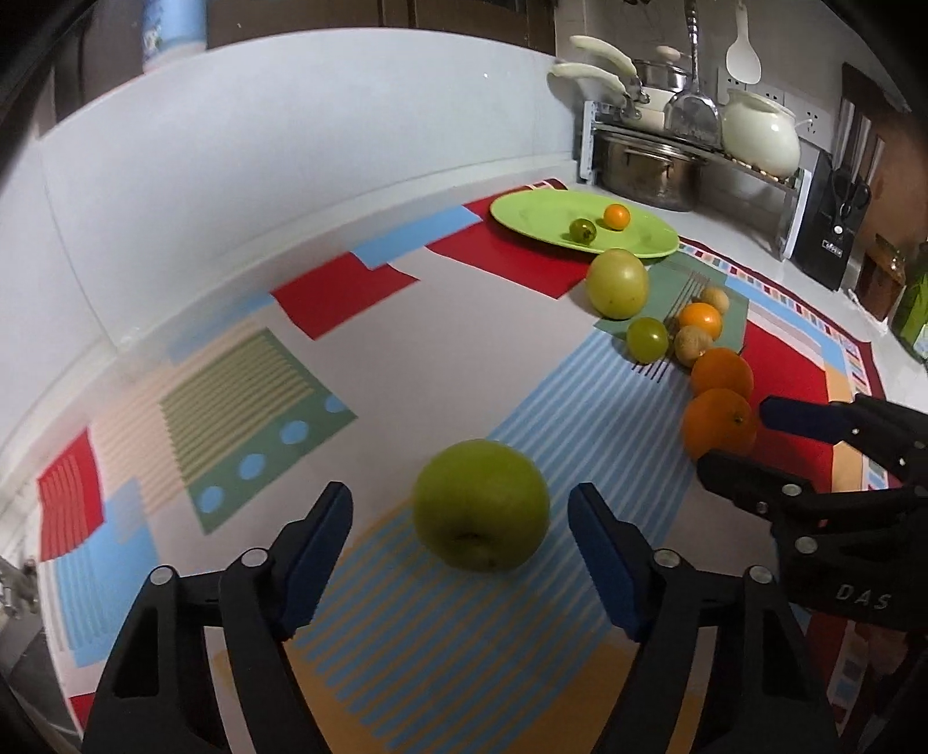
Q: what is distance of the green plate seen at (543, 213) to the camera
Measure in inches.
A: 15.3 inches
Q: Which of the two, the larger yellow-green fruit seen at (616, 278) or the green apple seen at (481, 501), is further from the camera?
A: the larger yellow-green fruit
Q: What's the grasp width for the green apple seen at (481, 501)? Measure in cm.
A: 4.5 centimeters
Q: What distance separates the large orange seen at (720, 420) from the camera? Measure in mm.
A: 132 millimeters
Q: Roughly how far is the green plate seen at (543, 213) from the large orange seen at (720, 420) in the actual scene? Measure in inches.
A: 13.7 inches
